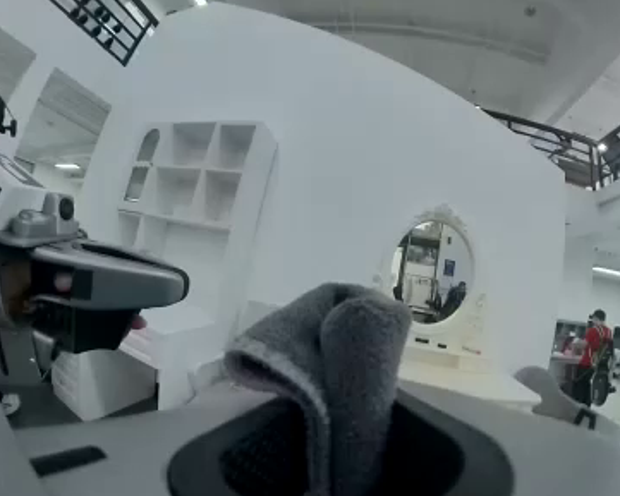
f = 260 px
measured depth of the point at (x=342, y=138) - 59.9 in
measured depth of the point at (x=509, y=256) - 46.1 in
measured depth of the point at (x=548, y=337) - 41.2 in
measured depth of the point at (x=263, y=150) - 59.5 in
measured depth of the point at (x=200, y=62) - 78.5 in
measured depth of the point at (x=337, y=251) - 56.3 in
